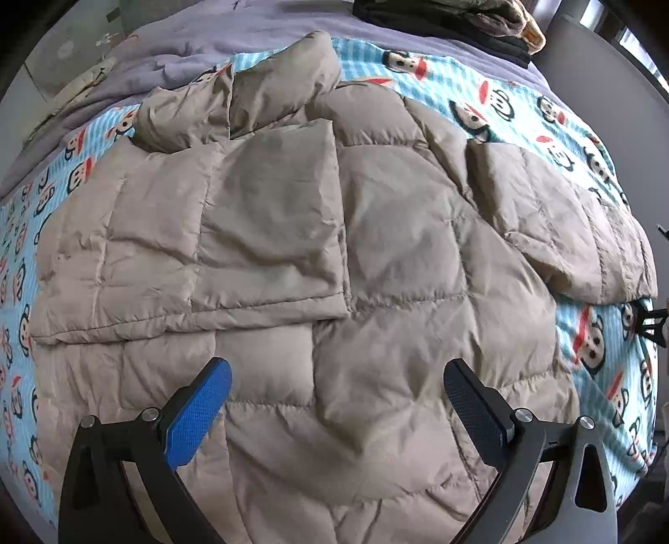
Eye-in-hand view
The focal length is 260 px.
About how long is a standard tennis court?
A standard tennis court is about 24 metres (78 feet) long.
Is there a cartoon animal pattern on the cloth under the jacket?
Yes, cartoon monkeys
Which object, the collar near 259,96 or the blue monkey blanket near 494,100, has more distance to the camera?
blue monkey blanket
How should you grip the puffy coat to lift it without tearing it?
Gently pinch a thick fold of fabric
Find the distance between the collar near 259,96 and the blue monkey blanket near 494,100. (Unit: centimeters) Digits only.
33.3
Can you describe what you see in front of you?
A beige padded jacket is laid out on a light blue cloth printed with cartoon monkeys, with one side folded inward and one sleeve stretched out to the right. Purple bedding and some dark and tan fabric lie behind it. Two black gripper fingers reach in from the bottom, and the left one shows a blue pad.
